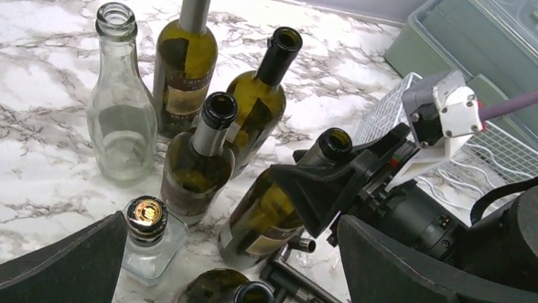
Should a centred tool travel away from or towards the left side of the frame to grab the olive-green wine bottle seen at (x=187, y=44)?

Towards.

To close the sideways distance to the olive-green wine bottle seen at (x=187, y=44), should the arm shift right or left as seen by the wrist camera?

Left.

